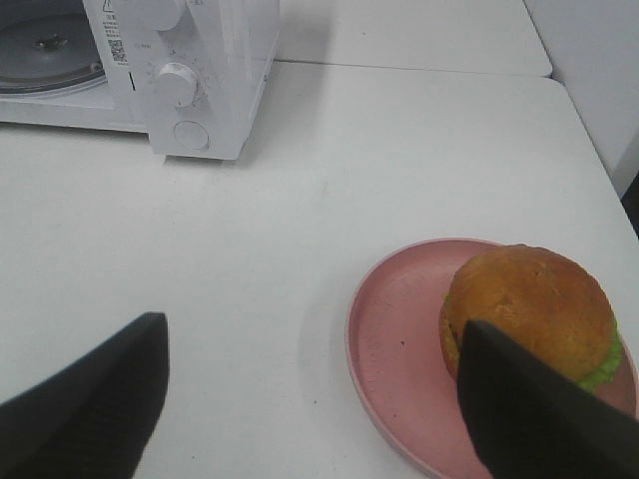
Give me the depth of the pink plate at (399, 319). Give it in inches. Somewhere near 15.9 in.
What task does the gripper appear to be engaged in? Possibly picking up or placing the burger.
Along the viewing direction, how far away is the spot at pixel (355, 68)? Give it in inches. Around 27.1 in.
From this vantage point, how far off is the spot at pixel (187, 419)? Give it in inches. That's 14.0 in.
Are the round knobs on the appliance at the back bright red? No, they are white.
Could you estimate how far the burger at (529, 304) is from the camera? Give it in inches. It's about 11.9 in away.
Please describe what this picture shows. A toy-like burger rests on a pink plate on a white surface, with dark gripper fingers in the foreground and part of a white appliance with round knobs, resembling a microwave, behind.
